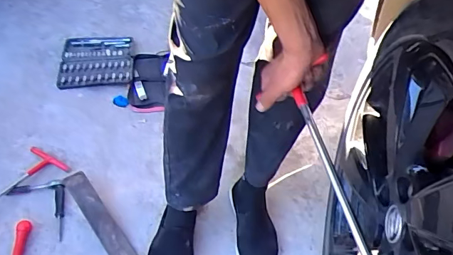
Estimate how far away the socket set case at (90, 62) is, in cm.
136.0
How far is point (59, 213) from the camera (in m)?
0.944
